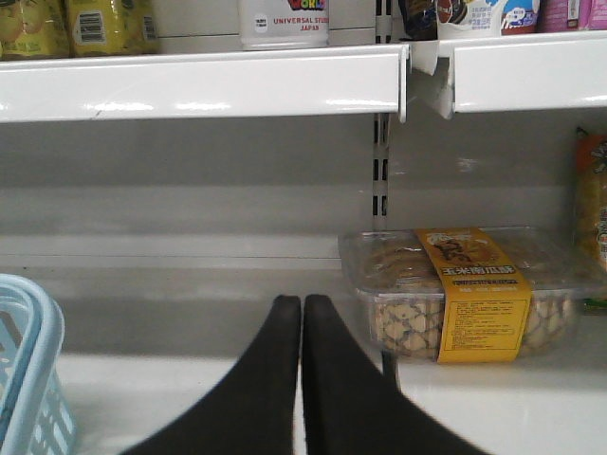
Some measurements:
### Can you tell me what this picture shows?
It shows mostly empty white store shelves with a few packaged products, seen past a dark gripper at the bottom.

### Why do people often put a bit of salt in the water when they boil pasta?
They salt the water so the pasta takes on more flavor as it cooks.

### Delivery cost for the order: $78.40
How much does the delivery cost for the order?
The delivery costs $78.40.

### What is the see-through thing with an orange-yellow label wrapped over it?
A clear plastic food container

### am i left of the yellow label at (469, 294)
(yes/no)
Yes

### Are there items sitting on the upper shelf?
Yes, there are.

